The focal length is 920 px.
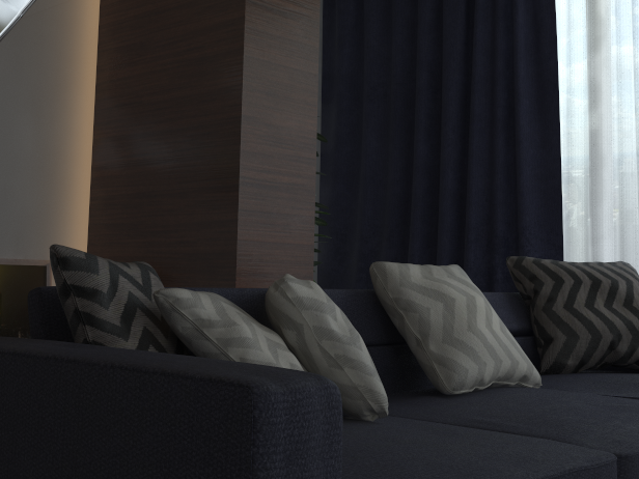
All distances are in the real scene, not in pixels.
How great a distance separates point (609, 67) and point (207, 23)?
79.3 inches

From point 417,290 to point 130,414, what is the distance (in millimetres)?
1442

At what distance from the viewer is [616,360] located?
3.37 m

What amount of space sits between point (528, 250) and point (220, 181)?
1708 millimetres

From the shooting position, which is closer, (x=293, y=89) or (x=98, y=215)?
(x=293, y=89)

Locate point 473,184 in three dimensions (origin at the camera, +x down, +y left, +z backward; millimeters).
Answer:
(-294, -814, -4814)

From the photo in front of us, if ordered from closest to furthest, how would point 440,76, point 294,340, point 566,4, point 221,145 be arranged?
point 294,340 → point 221,145 → point 566,4 → point 440,76

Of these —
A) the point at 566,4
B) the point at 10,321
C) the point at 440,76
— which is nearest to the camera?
the point at 10,321

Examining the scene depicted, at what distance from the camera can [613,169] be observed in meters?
4.45

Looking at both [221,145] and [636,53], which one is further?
[636,53]

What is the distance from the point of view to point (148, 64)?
163 inches

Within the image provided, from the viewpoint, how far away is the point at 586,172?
14.9 ft

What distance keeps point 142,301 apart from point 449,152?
10.6 feet

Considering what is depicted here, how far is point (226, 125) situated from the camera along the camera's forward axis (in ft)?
12.3

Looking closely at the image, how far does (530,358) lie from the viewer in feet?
11.1

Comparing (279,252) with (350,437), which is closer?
(350,437)

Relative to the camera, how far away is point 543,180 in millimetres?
4608

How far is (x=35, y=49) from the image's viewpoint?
431 centimetres

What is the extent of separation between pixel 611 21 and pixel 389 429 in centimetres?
320

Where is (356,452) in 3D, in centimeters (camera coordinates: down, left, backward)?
(38, -7, -168)

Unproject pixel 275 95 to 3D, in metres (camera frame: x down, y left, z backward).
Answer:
(-0.61, 0.19, -3.84)

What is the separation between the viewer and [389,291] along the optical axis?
8.90ft

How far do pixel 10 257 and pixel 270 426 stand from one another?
3.28 meters
